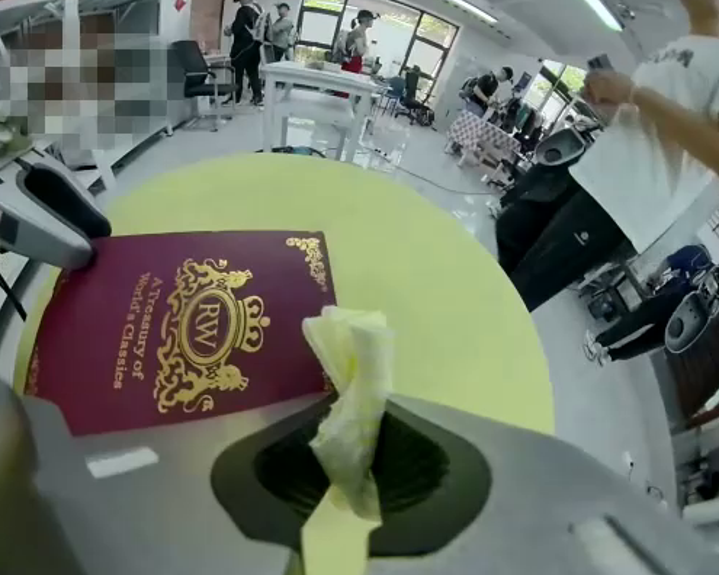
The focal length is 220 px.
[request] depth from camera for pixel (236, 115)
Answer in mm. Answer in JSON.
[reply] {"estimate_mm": 2069}
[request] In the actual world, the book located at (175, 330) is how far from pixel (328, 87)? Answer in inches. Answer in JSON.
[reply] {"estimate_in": 50.0}
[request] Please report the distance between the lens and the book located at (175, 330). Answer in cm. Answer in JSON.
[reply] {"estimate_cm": 10.4}
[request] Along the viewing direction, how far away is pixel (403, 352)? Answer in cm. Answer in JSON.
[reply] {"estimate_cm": 18.9}
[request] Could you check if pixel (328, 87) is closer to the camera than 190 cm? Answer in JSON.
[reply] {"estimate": true}
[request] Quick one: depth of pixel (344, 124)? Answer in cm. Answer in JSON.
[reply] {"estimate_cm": 103.9}
